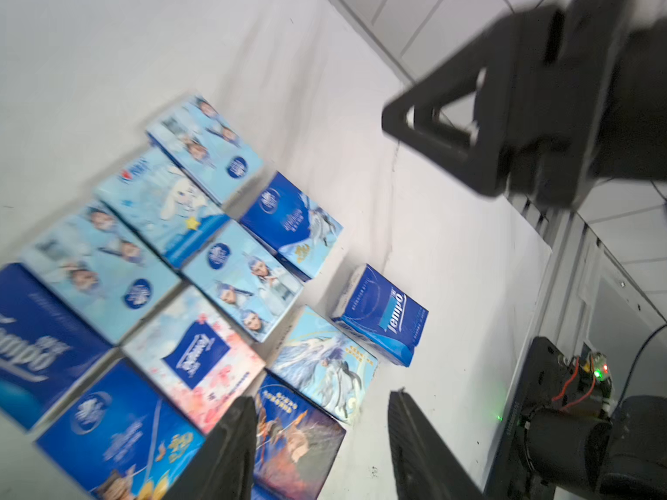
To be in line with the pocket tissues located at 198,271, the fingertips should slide three inches left.
